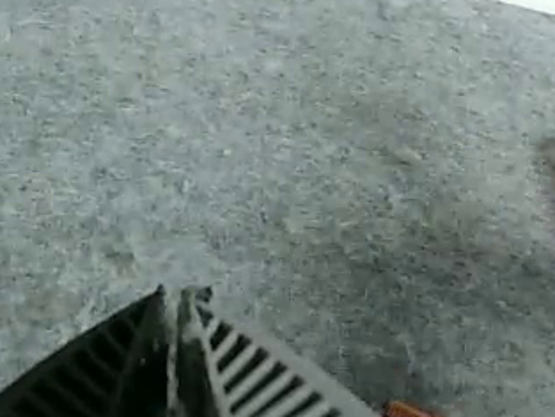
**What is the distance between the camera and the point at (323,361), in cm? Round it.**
25 cm

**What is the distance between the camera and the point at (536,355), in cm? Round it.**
28 cm

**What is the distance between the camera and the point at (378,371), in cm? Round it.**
26 cm

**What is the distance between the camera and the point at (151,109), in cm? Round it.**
31 cm

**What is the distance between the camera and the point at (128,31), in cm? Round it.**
35 cm

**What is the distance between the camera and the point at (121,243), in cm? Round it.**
26 cm

